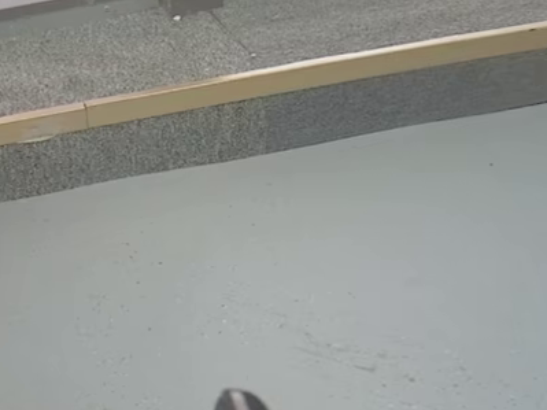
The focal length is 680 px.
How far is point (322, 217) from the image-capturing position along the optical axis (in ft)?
2.949

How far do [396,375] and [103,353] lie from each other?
0.287 meters

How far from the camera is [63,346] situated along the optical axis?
2.223 feet

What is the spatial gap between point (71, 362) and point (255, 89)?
0.463 meters

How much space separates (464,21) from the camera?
43.02 inches

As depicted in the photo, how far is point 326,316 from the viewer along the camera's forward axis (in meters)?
0.749

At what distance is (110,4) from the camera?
1084mm

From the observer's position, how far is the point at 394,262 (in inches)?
32.76

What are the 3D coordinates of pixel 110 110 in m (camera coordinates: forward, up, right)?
(0.886, 0.125, -0.210)

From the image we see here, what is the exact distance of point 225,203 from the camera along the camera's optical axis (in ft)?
2.985

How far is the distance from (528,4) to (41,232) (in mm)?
771

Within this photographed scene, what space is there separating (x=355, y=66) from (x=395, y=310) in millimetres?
376

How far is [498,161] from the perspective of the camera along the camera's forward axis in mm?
1024

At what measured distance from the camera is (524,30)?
1.081 meters

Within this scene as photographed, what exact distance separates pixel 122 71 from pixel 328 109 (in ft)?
0.940

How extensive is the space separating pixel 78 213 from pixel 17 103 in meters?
0.163

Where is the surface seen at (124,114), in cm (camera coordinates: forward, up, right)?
(89.5, 12.0, -19.4)

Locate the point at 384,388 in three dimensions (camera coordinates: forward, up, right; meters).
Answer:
(0.672, -0.174, 0.103)
